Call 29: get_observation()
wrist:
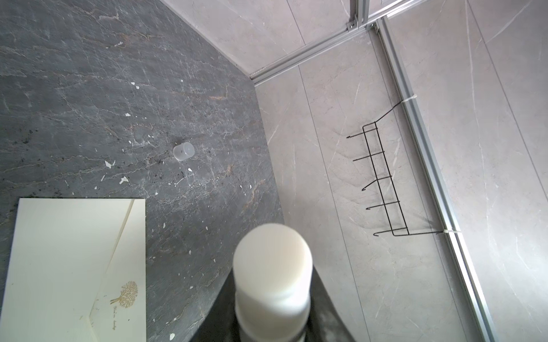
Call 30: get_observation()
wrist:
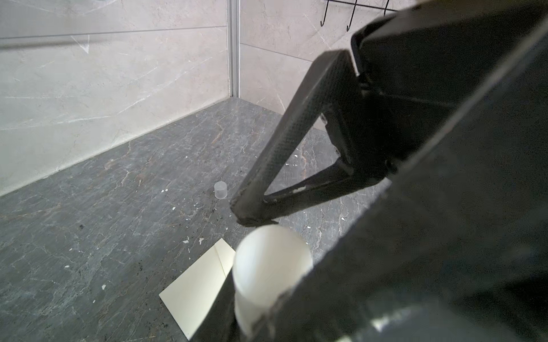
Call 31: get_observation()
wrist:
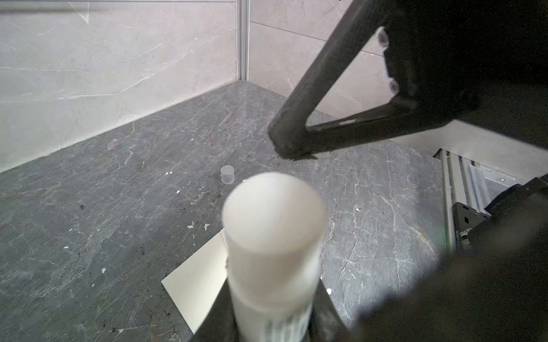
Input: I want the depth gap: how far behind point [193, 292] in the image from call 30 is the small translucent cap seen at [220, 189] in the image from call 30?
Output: Approximately 116 mm
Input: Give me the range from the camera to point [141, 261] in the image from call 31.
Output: Approximately 262 mm
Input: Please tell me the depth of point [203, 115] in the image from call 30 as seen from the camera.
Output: Approximately 652 mm
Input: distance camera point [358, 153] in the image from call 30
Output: Approximately 95 mm
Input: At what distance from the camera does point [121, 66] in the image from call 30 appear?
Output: Approximately 462 mm
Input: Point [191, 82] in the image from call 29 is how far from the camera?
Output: Approximately 419 mm
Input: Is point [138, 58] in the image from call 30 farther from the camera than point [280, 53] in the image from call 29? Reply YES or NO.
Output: NO
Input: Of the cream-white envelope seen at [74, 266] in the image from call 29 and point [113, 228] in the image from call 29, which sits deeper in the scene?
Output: Point [113, 228] in the image from call 29
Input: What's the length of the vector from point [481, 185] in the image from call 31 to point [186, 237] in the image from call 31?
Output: Approximately 647 mm
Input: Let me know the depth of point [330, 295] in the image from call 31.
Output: Approximately 260 mm
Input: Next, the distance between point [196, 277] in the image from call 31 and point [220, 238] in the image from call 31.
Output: Approximately 57 mm
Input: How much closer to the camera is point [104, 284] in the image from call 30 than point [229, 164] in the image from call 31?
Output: 148 mm
